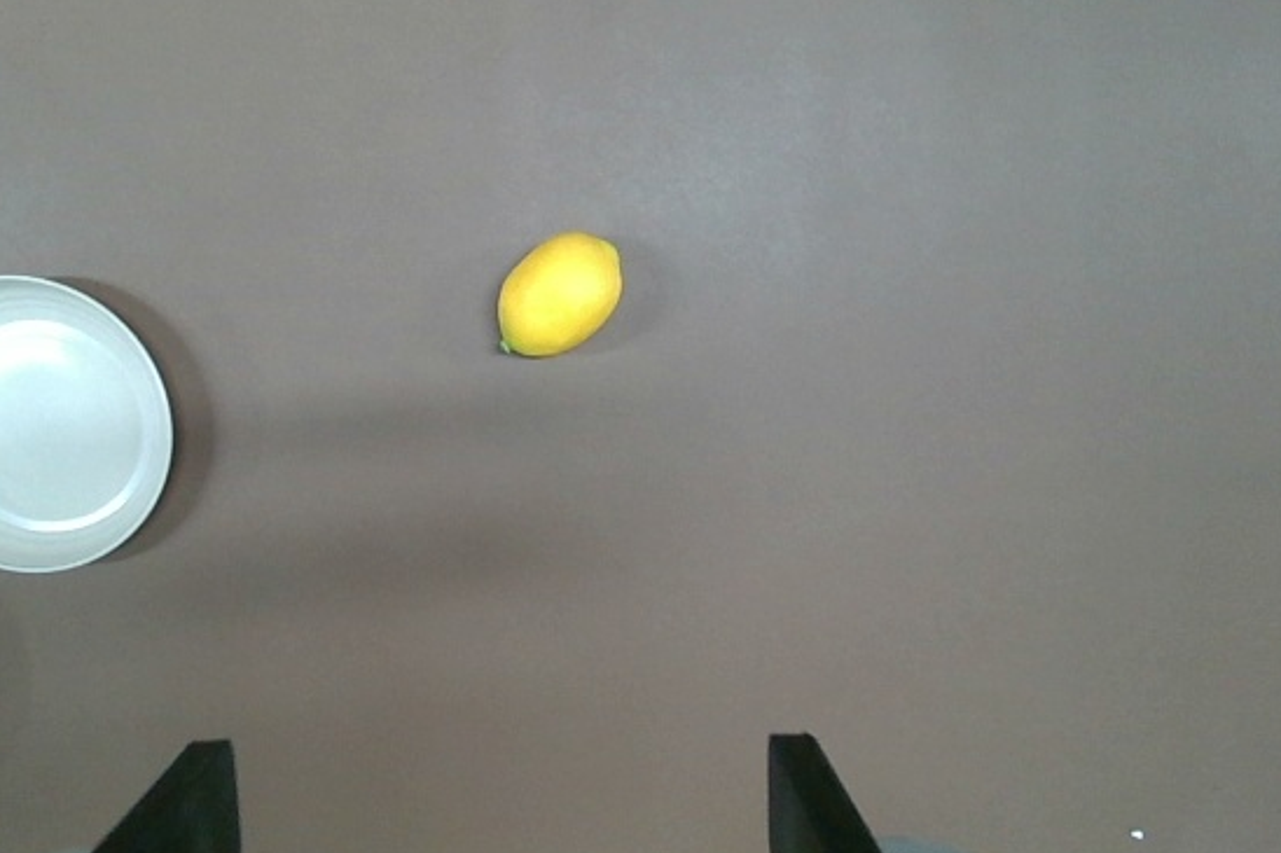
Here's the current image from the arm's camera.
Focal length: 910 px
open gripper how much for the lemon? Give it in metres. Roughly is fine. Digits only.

0.07

